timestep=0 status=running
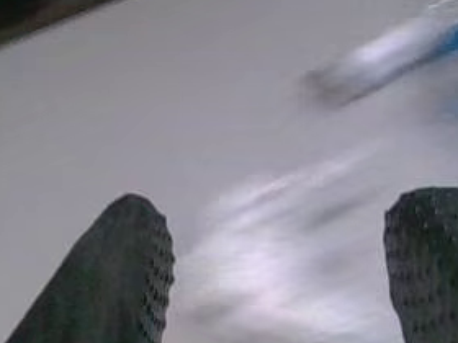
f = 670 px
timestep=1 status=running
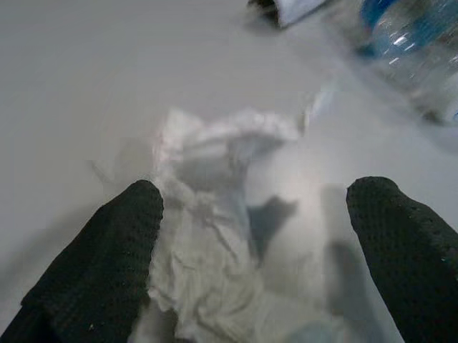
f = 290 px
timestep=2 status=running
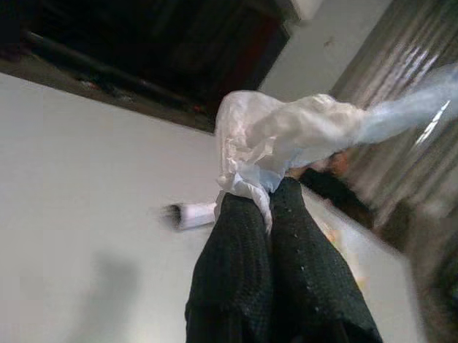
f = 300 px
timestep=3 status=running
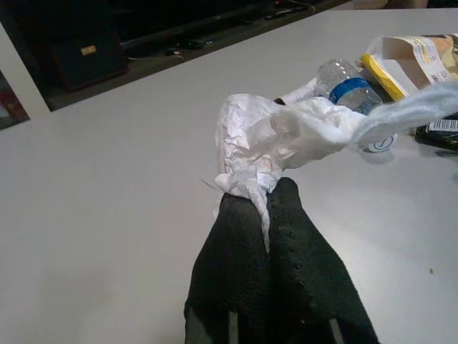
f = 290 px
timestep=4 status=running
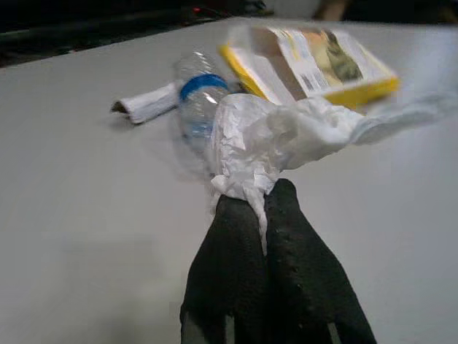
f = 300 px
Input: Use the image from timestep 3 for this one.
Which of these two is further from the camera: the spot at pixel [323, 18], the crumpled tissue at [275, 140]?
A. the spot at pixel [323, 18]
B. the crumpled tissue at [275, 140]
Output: A
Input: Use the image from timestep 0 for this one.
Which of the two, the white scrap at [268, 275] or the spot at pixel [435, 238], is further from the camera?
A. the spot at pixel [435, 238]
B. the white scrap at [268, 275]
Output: B
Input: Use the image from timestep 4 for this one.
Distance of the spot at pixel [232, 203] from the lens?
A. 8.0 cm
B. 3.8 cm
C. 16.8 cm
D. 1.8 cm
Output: A
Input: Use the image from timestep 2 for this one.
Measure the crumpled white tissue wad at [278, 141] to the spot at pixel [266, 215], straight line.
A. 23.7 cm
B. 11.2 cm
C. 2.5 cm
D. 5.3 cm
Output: C
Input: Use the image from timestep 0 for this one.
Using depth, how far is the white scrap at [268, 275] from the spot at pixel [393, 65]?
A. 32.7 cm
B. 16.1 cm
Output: B
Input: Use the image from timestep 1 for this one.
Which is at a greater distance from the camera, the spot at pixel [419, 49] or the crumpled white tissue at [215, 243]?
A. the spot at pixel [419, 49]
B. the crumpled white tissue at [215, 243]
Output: A
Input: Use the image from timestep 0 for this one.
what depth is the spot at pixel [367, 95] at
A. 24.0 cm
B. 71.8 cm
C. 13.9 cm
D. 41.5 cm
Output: D
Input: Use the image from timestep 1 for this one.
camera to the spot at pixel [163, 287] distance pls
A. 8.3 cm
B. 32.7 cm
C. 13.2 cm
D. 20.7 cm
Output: A
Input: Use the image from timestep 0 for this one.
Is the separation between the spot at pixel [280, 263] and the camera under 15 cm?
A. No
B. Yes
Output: A
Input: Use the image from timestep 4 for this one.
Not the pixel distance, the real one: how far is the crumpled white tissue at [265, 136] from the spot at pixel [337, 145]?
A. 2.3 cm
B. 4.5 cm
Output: A
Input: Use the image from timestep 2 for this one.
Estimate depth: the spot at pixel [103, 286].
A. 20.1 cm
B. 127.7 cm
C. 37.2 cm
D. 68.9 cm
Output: A
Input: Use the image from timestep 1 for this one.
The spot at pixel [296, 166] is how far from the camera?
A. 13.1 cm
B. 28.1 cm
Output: A
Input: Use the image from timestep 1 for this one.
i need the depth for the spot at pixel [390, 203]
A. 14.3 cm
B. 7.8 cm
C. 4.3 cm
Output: B
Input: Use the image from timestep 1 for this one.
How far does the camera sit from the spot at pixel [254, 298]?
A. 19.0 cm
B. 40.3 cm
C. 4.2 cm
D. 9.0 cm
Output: D
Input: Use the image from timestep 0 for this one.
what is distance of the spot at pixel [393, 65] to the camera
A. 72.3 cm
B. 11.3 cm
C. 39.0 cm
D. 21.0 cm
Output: C
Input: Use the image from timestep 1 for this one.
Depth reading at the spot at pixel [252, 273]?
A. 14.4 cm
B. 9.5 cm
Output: B
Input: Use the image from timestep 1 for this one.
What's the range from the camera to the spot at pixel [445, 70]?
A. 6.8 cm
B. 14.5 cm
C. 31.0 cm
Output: B
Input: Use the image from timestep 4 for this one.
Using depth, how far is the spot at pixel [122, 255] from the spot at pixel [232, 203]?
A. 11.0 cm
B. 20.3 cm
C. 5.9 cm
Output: A
